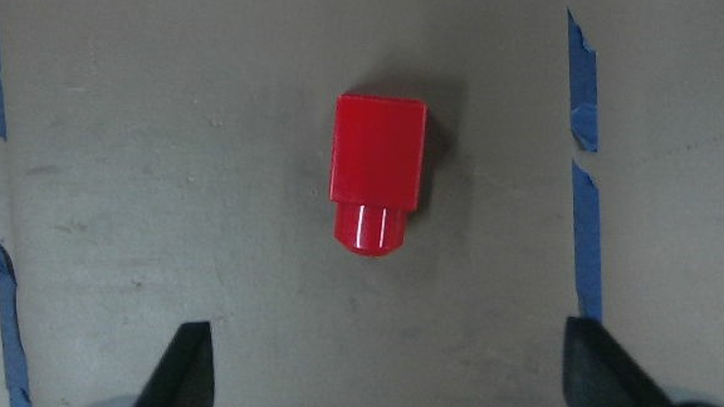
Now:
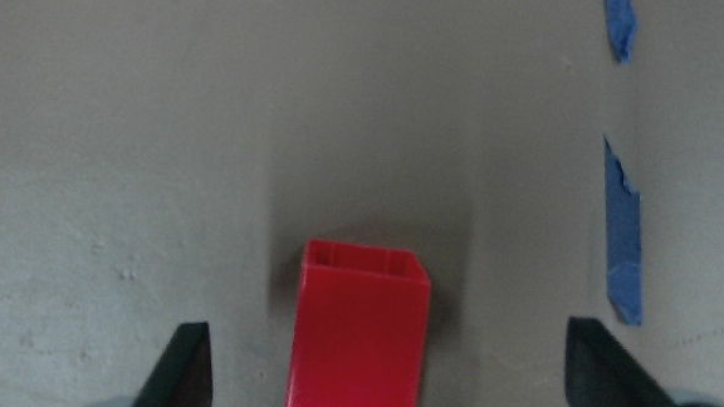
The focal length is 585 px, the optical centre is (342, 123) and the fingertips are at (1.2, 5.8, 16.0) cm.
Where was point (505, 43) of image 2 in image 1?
out of view
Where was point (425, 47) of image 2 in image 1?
out of view
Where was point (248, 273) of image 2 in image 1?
[301, 119]
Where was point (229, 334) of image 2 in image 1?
[289, 164]
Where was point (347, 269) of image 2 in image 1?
[366, 99]
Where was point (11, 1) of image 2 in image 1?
out of view
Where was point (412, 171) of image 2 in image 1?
[420, 41]
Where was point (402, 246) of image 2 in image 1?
[413, 96]
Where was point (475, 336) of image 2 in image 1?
[469, 162]
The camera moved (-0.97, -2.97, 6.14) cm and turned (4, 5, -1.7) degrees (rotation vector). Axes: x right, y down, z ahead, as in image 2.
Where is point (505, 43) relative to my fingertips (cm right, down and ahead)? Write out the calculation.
Same point in image 1: out of view, so can't triangulate
Depth: about 17.0 cm
Right of the camera = (x - centre x) * depth / focal length = (505 - 342) * 17.0 / 585 = 4.7 cm
Down from the camera = (y - centre y) * depth / focal length = (43 - 123) * 17.0 / 585 = -2.3 cm
From the fingertips = (right, down, depth) - fingertips = (4.7, -2.3, 17.0) - (1.2, 5.8, 16.0) = (3.5, -8.1, 1.0) cm
If I closed now, would that point be between the fingertips? no
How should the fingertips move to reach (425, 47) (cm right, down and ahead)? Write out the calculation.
Same point in image 1: out of view, so can't triangulate
Depth: about 17.0 cm
Right of the camera = (x - centre x) * depth / focal length = (425 - 342) * 17.0 / 585 = 2.4 cm
Down from the camera = (y - centre y) * depth / focal length = (47 - 123) * 17.0 / 585 = -2.2 cm
From the fingertips = (right, down, depth) - fingertips = (2.4, -2.2, 17.0) - (1.2, 5.8, 16.0) = (1.2, -8.0, 1.0) cm
If I closed now, would that point be between the fingertips? no
